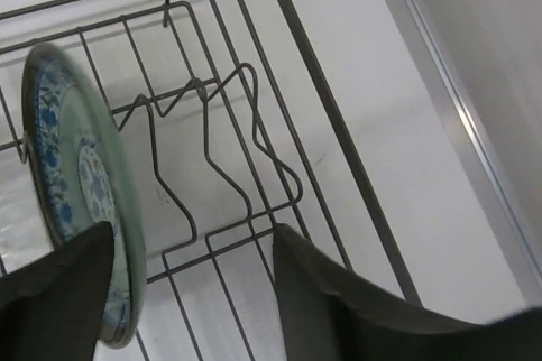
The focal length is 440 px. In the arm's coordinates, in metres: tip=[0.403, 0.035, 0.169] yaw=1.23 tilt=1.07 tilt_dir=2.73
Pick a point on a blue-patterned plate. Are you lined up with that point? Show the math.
Blue-patterned plate: pixel (77, 158)
Spot straight below the gripper: (171, 249)
Error right in the image ~ -0.052 m
Error up in the image ~ 0.043 m
Image right, in the arm's axes = (cos(yaw), sin(yaw)) = (cos(1.23), sin(1.23)) = (0.334, 0.942)
Image up, in the arm's axes = (-sin(yaw), cos(yaw)) = (-0.942, 0.334)
Move = error right * image right + error up * image up = -0.052 * (0.334, 0.942) + 0.043 * (-0.942, 0.334) = (-0.058, -0.035) m
New position = tip + move = (0.403, 0.035) + (-0.058, -0.035) = (0.345, 0.000) m
Distance to move = sqrt((-0.058)**2 + (-0.035)**2) = 0.068 m
Lined up (within 0.02 m)? 0.068 >= 0.02, so no
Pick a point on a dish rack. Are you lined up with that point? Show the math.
Dish rack: pixel (217, 231)
Spot straight below the gripper: (171, 249)
Error right in the image ~ 0.031 m
Error up in the image ~ 0.012 m
Image right, in the arm's axes = (cos(yaw), sin(yaw)) = (cos(1.23), sin(1.23)) = (0.334, 0.942)
Image up, in the arm's axes = (-sin(yaw), cos(yaw)) = (-0.942, 0.334)
Move = error right * image right + error up * image up = 0.031 * (0.334, 0.942) + 0.012 * (-0.942, 0.334) = (-0.001, 0.033) m
New position = tip + move = (0.403, 0.035) + (-0.001, 0.033) = (0.402, 0.068) m
Distance to move = sqrt((-0.001)**2 + 0.033**2) = 0.033 m
Lined up (within 0.02 m)? 0.033 >= 0.02, so no
